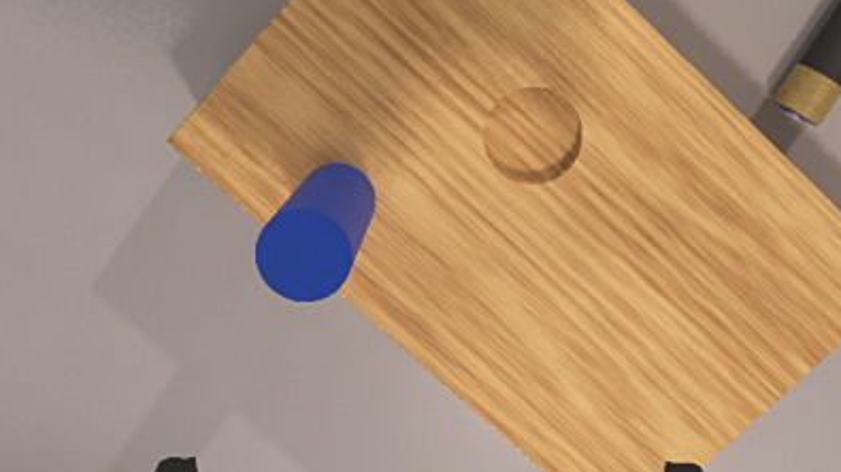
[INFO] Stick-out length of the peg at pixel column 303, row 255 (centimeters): 5
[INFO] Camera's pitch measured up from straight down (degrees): 16
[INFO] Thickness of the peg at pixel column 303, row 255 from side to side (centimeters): 2
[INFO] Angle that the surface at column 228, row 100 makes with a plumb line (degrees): 90
